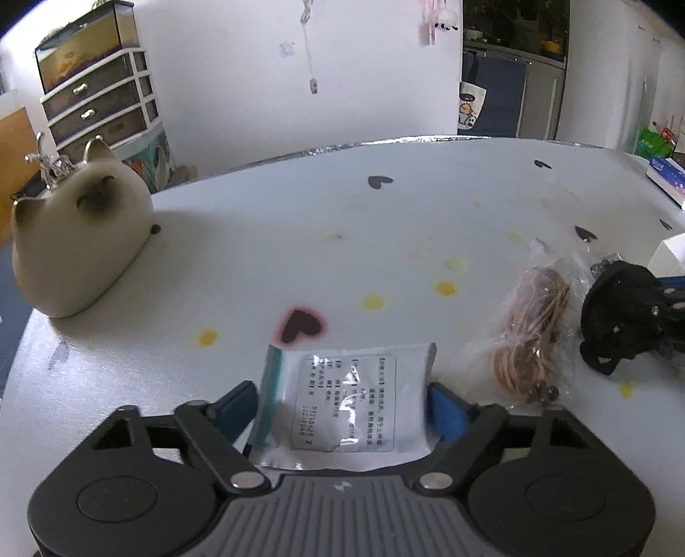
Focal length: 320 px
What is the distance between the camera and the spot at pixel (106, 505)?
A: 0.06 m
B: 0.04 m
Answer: B
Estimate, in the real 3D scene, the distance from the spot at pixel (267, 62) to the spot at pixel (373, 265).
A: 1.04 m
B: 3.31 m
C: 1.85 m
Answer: A
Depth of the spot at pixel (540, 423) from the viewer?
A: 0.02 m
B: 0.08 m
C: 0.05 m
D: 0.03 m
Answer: B
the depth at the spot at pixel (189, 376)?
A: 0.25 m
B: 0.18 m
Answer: B
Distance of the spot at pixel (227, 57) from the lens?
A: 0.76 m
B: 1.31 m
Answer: A
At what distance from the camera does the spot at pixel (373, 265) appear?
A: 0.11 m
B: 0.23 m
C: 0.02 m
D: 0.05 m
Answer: B
